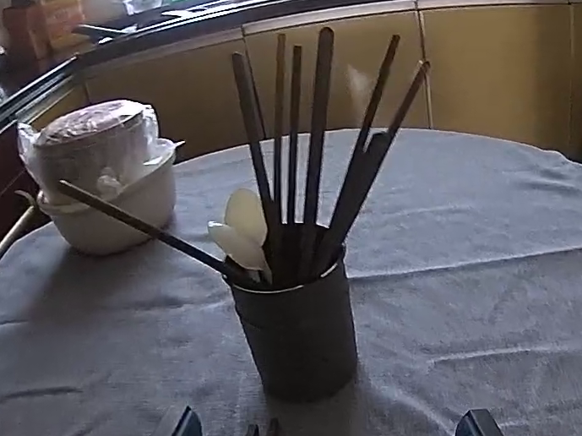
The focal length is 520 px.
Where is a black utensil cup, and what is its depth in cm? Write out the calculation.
Location: (302, 332)
Opposite edges: (250, 349), (352, 318)
Size in pixels = √((352 − 250)² + (349 − 318)²) = 107 px
Real size ≈ 7.2 cm
Distance from the camera = focal length × real size / size in pixels = 520 × 7.2 / 107 = 35.0 cm
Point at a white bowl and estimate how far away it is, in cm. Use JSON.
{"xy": [152, 195], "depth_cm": 56.8}
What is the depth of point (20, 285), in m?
0.56
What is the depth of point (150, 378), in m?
0.41
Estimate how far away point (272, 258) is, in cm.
34.9
